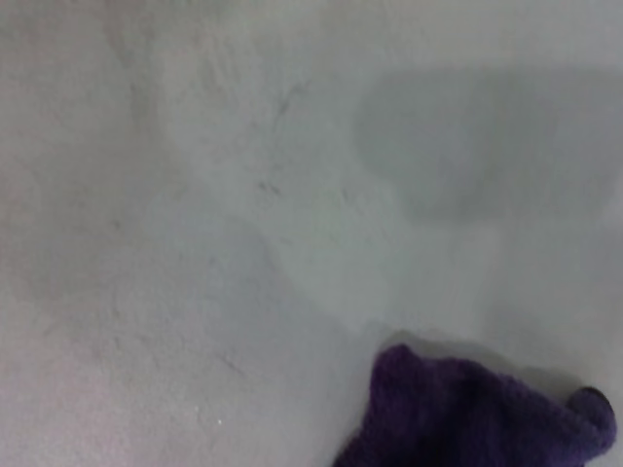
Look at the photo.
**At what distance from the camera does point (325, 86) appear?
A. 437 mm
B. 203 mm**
B. 203 mm

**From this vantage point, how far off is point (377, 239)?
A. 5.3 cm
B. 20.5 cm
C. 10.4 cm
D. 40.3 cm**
B. 20.5 cm

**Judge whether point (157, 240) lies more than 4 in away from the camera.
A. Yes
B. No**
A. Yes

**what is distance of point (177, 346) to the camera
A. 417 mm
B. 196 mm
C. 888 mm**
B. 196 mm

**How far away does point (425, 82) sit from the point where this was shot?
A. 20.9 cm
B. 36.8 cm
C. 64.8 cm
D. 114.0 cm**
A. 20.9 cm

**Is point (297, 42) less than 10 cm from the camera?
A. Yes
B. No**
B. No

